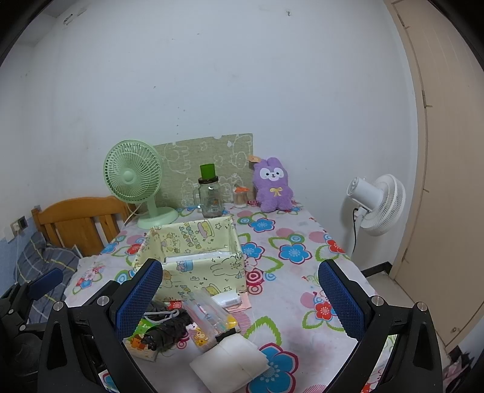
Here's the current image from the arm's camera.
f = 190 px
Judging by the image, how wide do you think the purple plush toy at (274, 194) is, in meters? 0.118 meters
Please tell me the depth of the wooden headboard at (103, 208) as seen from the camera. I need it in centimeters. 71.6 centimeters
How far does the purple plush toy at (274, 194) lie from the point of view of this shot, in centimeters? 64.5 centimeters
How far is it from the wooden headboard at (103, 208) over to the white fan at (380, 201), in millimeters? 1249 millimeters
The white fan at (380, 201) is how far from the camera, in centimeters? 62.2 centimeters
